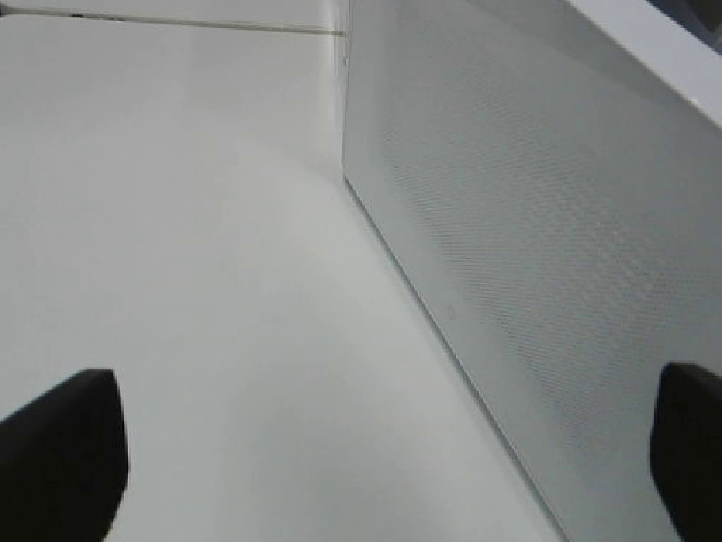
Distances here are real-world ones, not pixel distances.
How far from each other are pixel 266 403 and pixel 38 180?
261 mm

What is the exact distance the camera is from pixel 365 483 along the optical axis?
1.263ft

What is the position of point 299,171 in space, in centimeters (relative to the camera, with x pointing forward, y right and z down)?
(55.0, -4.9, -7.9)

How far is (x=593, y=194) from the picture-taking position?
10.34 inches

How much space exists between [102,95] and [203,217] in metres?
0.179

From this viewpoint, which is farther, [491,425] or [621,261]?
[491,425]

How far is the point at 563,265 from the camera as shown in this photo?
0.296 meters

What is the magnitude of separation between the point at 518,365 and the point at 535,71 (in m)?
0.157

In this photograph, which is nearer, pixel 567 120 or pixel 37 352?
pixel 567 120

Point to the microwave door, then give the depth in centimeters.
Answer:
(579,283), 28.9 centimeters

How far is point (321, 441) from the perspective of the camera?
0.400 meters

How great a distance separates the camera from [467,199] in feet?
1.179

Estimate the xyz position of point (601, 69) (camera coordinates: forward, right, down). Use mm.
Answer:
(238, 84, -70)

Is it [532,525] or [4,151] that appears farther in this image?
[4,151]

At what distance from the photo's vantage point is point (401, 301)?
1.537ft

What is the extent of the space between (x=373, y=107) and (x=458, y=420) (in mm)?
204

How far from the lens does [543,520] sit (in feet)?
1.232

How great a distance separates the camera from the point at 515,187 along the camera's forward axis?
314 millimetres
